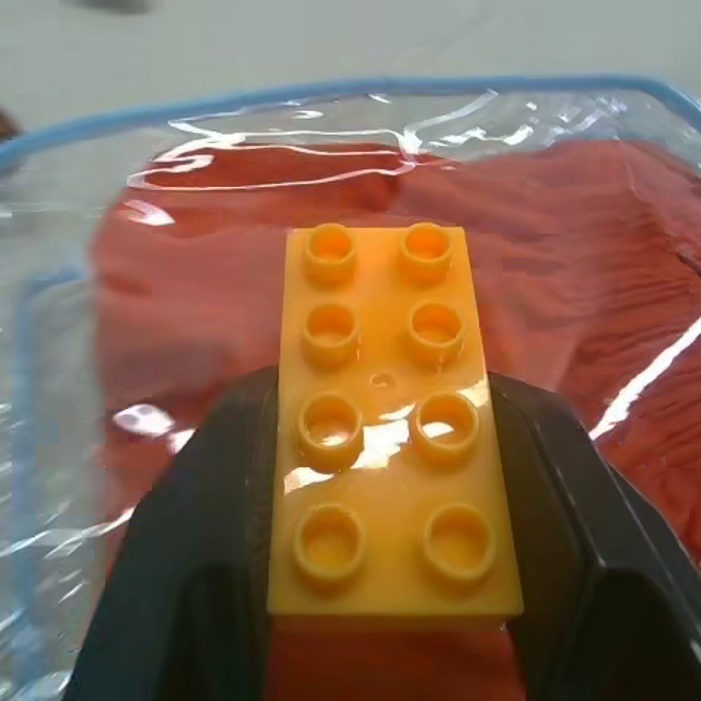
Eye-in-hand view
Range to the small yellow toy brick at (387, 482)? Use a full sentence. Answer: The distance between the lens and the small yellow toy brick at (387, 482) is 8 centimetres.
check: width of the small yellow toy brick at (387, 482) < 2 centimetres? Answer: No.
